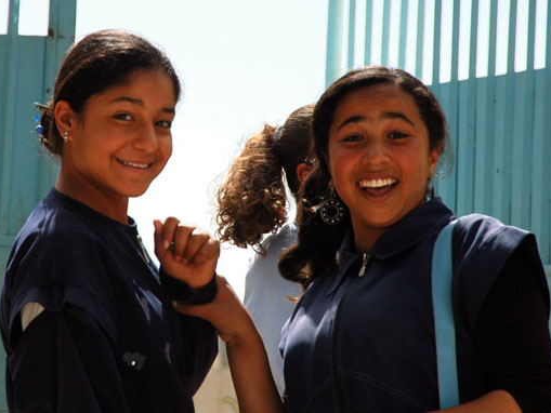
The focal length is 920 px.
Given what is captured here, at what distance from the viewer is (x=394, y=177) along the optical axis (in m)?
2.37

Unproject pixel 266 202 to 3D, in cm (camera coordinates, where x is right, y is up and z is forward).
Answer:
(-3, 2, 365)

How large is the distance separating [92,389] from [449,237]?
2.93 feet

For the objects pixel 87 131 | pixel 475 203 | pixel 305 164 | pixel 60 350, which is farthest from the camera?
pixel 475 203

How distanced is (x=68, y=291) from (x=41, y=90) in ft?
7.45

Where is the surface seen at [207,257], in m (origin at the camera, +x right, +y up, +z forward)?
(-0.18, -0.14, 2.43)

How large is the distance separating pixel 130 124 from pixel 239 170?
1414 mm

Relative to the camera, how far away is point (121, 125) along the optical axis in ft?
7.63

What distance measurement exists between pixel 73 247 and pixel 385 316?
744mm

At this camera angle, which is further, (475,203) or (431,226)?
(475,203)

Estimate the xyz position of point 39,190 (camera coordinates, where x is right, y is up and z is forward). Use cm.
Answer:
(-104, 7, 406)

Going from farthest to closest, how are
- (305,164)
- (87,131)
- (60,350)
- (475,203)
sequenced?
(475,203) → (305,164) → (87,131) → (60,350)

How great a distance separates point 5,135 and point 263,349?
1933 millimetres

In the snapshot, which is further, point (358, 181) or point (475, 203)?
point (475, 203)

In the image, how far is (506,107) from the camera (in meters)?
5.16

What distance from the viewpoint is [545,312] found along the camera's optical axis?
81.4 inches

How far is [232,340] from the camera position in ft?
8.64

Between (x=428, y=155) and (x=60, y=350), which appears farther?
(x=428, y=155)

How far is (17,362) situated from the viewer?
6.47 ft

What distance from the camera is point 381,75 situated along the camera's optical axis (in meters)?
2.45

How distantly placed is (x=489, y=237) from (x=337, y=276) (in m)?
0.58

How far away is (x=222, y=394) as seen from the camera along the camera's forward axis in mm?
4832

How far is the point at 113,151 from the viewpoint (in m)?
2.32
